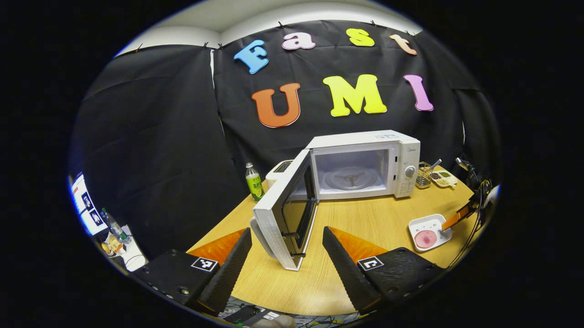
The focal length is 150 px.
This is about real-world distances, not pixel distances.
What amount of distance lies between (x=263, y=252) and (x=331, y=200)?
0.332m

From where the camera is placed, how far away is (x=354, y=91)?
2.231 ft

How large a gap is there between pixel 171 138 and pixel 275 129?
23.92 inches

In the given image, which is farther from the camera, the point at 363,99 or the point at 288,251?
the point at 363,99

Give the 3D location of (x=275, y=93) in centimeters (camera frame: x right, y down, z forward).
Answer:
(-9.2, -48.7, 75.9)

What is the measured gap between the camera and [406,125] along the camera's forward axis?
64.2 centimetres

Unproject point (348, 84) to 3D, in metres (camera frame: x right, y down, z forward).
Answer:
(0.332, -0.538, 0.674)

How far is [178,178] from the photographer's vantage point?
0.621m

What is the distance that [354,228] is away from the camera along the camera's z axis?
35.9 centimetres

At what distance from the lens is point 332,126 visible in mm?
777

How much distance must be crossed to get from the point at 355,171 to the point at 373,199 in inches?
7.05

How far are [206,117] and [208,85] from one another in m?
0.263

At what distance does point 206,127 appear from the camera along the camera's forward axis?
0.740 m

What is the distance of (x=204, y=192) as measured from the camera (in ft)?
2.443

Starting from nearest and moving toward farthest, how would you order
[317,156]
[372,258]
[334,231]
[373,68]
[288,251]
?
[372,258], [334,231], [288,251], [317,156], [373,68]

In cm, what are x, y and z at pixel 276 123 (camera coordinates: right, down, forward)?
(-8.6, -28.5, 81.4)

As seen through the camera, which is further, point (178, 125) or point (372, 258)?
point (178, 125)

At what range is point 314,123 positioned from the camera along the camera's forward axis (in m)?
0.788

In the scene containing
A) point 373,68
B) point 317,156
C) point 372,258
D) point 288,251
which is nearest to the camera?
point 372,258

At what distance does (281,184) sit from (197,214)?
0.761 meters

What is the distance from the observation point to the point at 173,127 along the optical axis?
57.4 cm

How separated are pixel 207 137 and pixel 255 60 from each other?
650mm

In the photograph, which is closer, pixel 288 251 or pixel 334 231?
pixel 334 231
